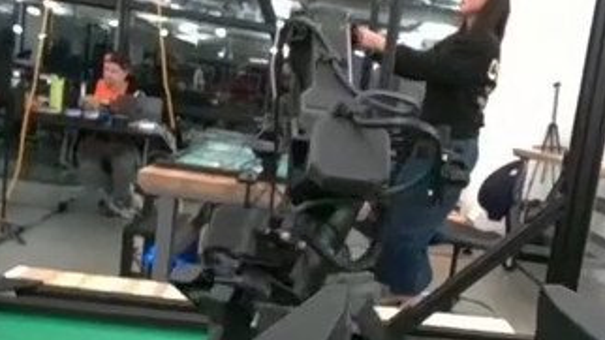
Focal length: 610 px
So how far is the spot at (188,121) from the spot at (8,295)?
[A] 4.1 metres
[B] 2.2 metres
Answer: [A]
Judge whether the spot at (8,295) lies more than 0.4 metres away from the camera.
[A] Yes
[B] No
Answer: [A]
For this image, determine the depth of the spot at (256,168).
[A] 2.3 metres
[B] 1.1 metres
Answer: [A]
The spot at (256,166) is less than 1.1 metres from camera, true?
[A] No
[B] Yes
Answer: [A]
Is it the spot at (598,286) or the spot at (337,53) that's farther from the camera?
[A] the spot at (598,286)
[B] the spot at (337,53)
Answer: [A]
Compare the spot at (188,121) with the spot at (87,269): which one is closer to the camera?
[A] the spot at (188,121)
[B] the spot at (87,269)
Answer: [B]
